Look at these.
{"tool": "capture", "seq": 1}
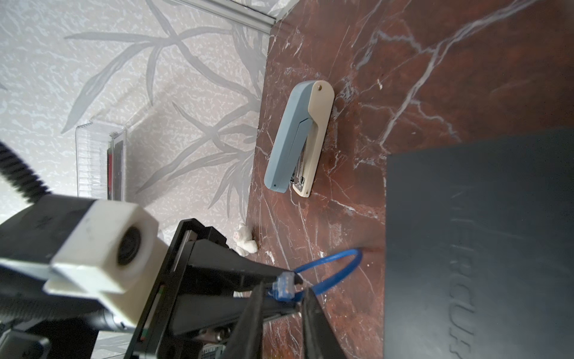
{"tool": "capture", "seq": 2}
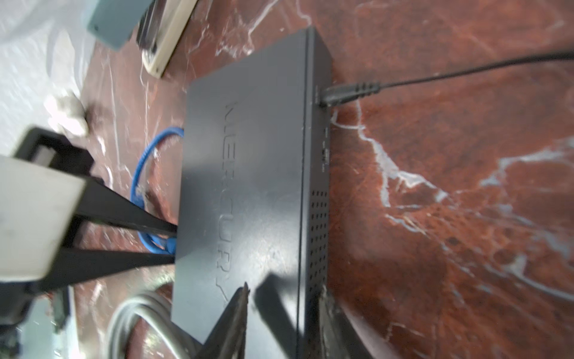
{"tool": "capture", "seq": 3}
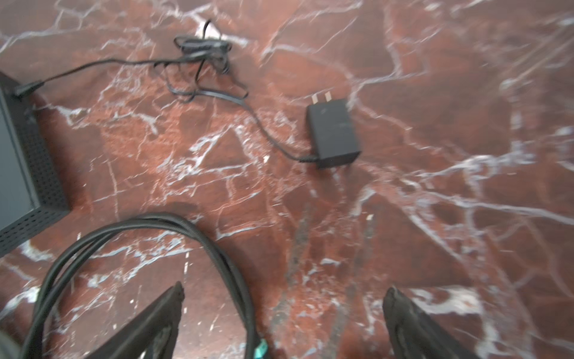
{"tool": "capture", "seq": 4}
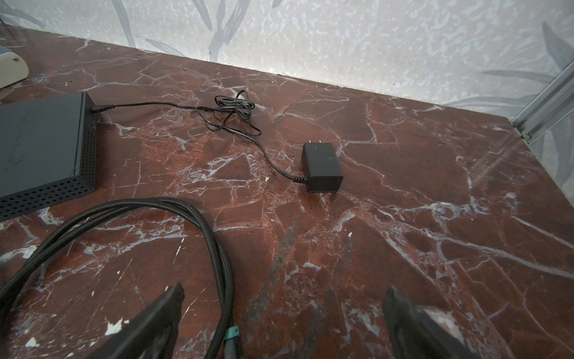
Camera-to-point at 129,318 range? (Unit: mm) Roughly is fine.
145
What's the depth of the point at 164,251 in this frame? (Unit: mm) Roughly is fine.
176
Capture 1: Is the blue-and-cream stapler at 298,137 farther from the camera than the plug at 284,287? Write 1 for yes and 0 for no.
1
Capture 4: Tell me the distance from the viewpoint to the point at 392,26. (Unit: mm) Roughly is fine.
331
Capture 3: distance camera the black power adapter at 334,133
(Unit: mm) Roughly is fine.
167
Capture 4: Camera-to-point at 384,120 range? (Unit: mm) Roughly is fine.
312
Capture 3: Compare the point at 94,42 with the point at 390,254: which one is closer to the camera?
point at 390,254
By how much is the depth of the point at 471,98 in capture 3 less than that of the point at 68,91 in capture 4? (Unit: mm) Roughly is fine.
115
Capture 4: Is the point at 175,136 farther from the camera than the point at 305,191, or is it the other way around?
point at 175,136
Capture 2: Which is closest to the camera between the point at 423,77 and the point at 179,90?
point at 423,77
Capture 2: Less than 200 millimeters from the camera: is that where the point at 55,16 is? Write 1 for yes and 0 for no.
0
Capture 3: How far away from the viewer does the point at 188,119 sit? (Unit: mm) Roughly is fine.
202
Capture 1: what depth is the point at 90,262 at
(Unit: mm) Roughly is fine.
79
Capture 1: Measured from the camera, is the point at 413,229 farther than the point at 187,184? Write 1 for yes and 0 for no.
0
